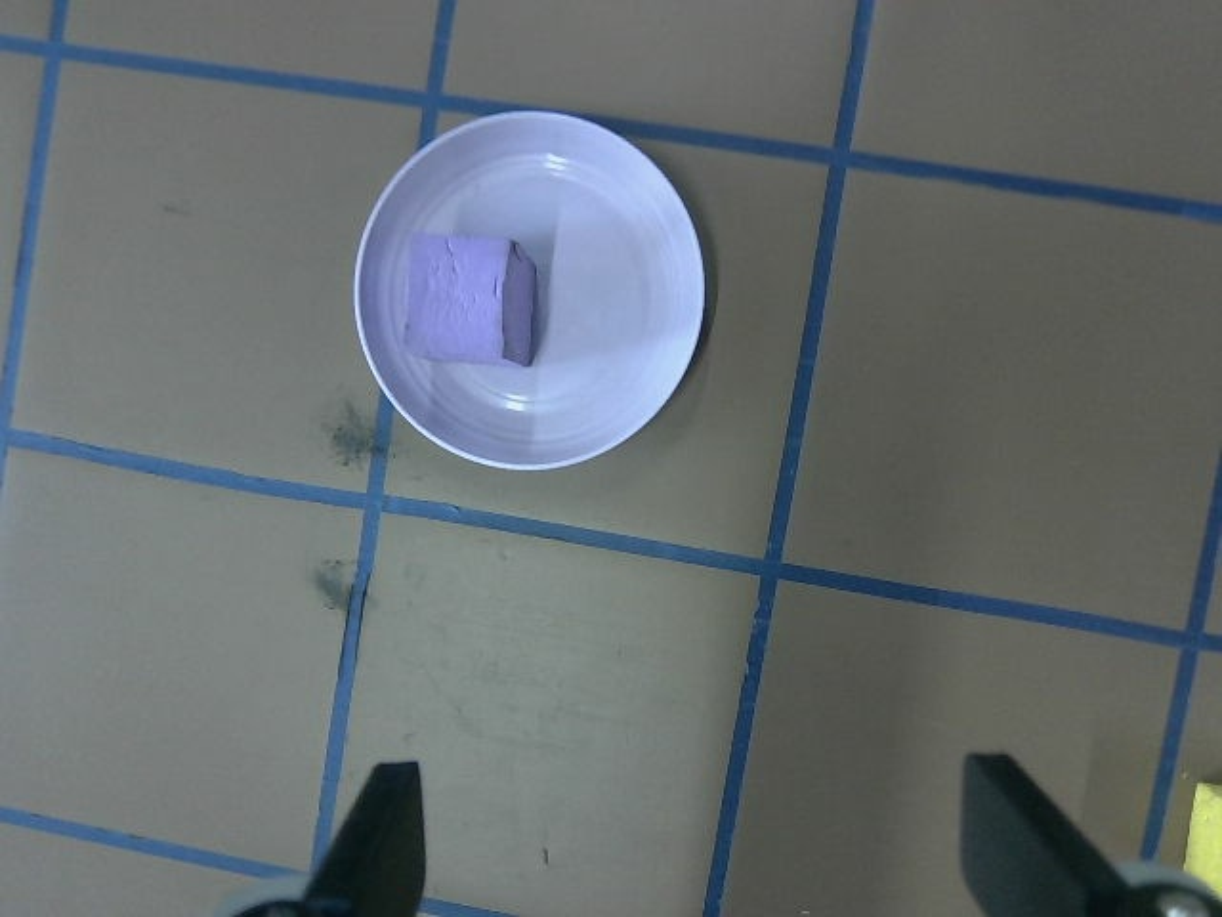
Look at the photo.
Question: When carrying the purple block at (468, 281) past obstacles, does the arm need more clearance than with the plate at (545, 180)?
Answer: No

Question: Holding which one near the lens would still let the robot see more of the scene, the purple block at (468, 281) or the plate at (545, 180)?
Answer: The purple block

